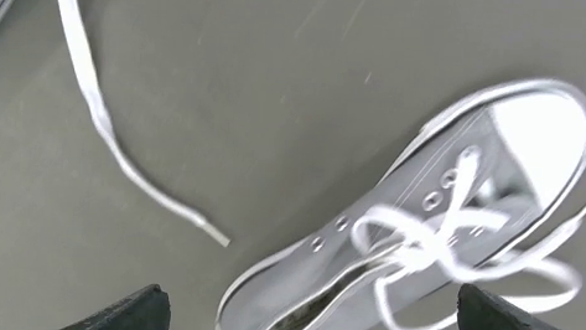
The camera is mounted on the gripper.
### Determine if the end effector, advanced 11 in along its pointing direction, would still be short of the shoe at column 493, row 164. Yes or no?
no

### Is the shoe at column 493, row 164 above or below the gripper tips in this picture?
The shoe at column 493, row 164 appears above the gripper tips in the picture.

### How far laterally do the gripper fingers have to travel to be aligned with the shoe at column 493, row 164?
Estimate: 95 mm to the right.

